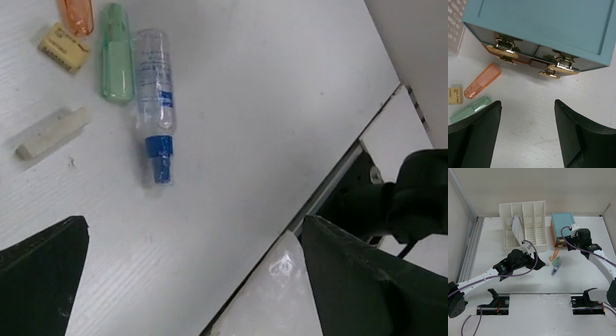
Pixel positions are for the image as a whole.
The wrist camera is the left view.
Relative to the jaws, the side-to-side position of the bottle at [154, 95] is 36 mm to the left.
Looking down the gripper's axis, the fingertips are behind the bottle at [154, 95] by 173 mm.
